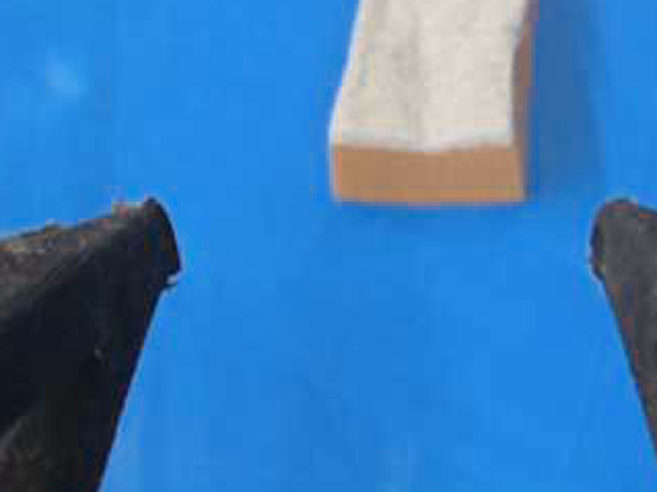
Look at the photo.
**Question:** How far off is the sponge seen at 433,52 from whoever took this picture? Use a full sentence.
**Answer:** The scene depth at the sponge seen at 433,52 is 16.1 inches.

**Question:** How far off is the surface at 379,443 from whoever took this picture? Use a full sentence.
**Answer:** The scene depth at the surface at 379,443 is 14.3 inches.

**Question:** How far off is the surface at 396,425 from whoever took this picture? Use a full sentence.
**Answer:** The scene depth at the surface at 396,425 is 14.4 inches.

